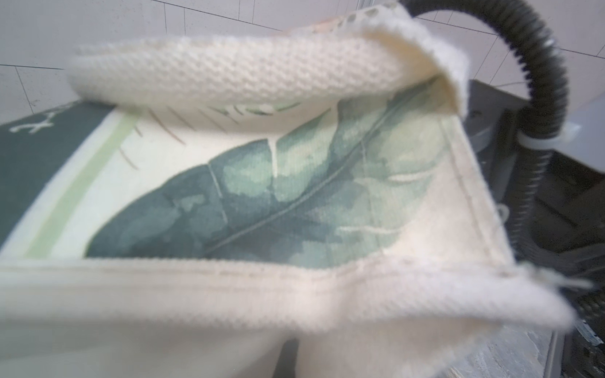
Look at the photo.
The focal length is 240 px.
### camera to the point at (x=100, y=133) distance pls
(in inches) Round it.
about 3 inches

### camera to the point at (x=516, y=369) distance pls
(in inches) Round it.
about 11 inches

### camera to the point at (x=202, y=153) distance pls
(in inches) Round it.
about 3 inches

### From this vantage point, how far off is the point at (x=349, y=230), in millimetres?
about 60 millimetres

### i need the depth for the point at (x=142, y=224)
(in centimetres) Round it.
about 6 centimetres

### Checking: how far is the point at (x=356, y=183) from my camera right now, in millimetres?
about 64 millimetres

